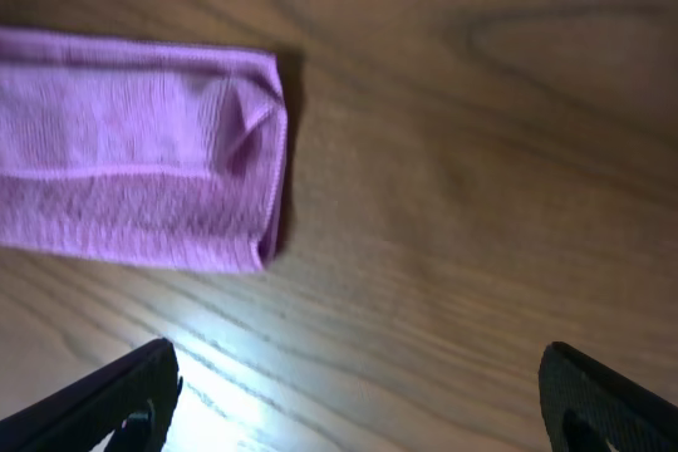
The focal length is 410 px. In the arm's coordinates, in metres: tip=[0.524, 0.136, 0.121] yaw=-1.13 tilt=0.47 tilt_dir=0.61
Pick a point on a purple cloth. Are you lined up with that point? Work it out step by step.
Purple cloth: pixel (122, 132)
Going straight down, the gripper lands at: (375, 295)
Error right in the picture ≈ -0.144 m
Error up in the picture ≈ 0.090 m
Picture right, in the arm's axes = (cos(yaw), sin(yaw)) = (cos(-1.13), sin(-1.13)) = (0.427, -0.904)
Picture up, in the arm's axes = (-sin(yaw), cos(yaw)) = (0.904, 0.427)
Move = error right * picture right + error up * picture up = -0.144 * (0.427, -0.904) + 0.090 * (0.904, 0.427) = (0.020, 0.169) m
Target = tip + move = (0.524, 0.136) + (0.020, 0.169) = (0.544, 0.305) m
Distance to move = sqrt(0.020^2 + 0.169^2) = 0.170 m
Lined up (within 0.02 m)? 0.170 >= 0.02, so no
